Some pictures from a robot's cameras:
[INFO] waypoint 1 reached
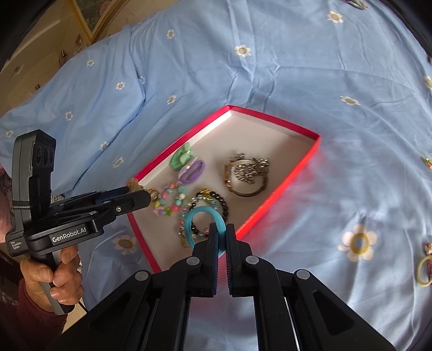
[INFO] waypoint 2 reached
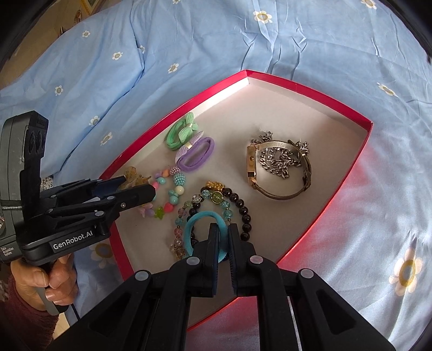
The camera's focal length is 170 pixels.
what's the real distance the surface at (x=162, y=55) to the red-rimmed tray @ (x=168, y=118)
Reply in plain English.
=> The segment joining the surface at (x=162, y=55) and the red-rimmed tray @ (x=168, y=118) has a length of 48.6 centimetres.
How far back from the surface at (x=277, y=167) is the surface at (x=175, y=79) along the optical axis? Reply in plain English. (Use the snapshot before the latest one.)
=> Compared with the surface at (x=277, y=167), the surface at (x=175, y=79) is farther from the lens by 31.4 centimetres.
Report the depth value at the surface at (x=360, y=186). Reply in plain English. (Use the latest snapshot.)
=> The depth of the surface at (x=360, y=186) is 11.3 centimetres.
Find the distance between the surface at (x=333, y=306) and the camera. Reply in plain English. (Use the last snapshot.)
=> Seen from the camera, the surface at (x=333, y=306) lies at a depth of 4.2 centimetres.
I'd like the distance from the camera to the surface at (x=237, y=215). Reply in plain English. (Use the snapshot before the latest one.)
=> The camera sees the surface at (x=237, y=215) at a depth of 20.1 centimetres.
